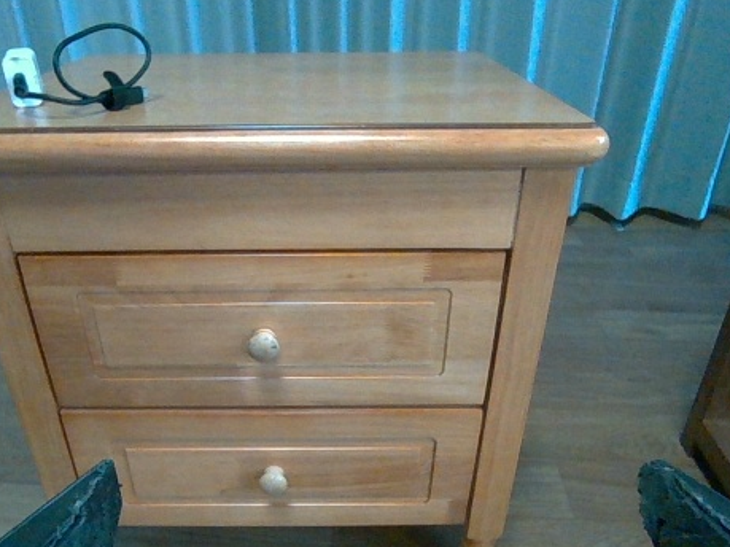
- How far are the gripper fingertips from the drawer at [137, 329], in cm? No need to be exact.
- 43 centimetres
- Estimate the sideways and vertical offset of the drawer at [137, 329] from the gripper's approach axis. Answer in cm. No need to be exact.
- 15 centimetres to the left, then 18 centimetres down
